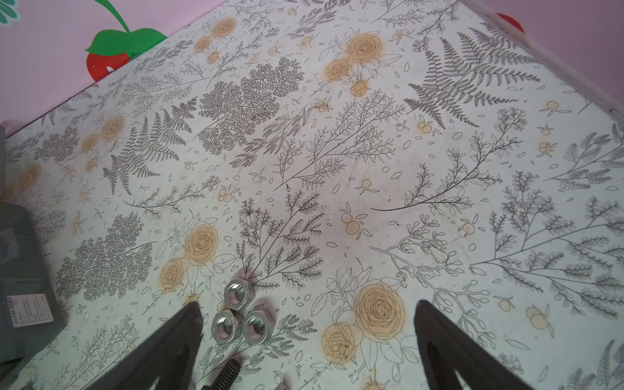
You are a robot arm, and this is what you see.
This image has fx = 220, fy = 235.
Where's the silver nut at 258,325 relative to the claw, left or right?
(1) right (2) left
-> (2) left
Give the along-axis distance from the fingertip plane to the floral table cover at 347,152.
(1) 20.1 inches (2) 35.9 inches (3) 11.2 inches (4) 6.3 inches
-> (4) 6.3 inches
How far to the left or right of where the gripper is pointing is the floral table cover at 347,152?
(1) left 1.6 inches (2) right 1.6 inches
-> (2) right 1.6 inches
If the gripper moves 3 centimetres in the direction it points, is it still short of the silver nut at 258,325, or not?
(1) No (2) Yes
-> (2) Yes
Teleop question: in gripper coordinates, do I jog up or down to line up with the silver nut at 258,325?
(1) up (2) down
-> (2) down
